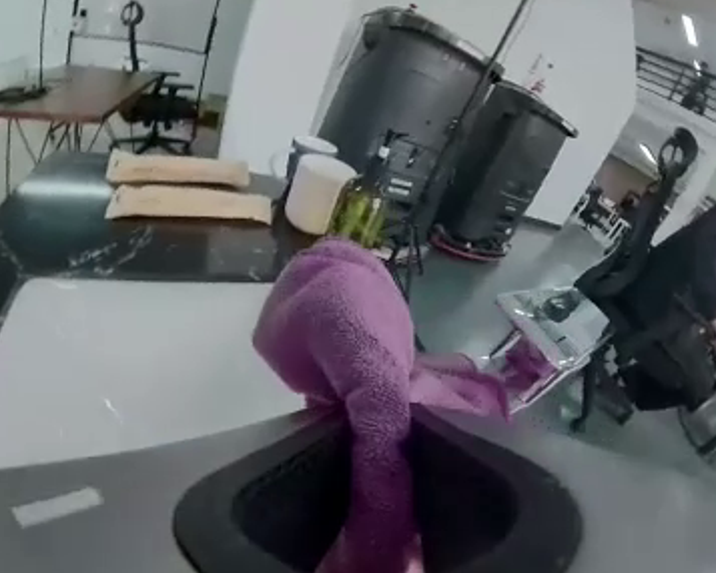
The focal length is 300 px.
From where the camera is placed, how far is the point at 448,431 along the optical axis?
0.08m

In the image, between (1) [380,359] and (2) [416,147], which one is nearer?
(1) [380,359]

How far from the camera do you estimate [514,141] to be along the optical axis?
4.610 ft

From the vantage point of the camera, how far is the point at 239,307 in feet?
1.08

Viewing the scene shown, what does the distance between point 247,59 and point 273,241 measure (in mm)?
585

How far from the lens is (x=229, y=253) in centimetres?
35.6

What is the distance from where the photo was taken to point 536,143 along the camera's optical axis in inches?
56.43

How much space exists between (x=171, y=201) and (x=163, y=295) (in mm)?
131

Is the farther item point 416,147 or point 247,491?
point 416,147

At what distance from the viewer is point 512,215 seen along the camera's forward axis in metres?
1.77

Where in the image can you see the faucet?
(562,315)

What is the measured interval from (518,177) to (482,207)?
286mm

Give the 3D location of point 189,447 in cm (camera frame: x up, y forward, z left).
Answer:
(-4.3, 7.1, 4.5)

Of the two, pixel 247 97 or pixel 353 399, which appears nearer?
pixel 353 399

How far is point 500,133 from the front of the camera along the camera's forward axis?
55.61 inches

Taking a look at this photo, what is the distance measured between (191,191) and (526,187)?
1.85 m

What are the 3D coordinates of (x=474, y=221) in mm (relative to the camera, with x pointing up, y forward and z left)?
(392, 1730, -707)

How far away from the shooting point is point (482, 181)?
5.129ft

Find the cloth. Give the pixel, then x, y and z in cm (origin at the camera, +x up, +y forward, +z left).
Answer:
[347,355], at (-2.3, 10.2, 0.3)
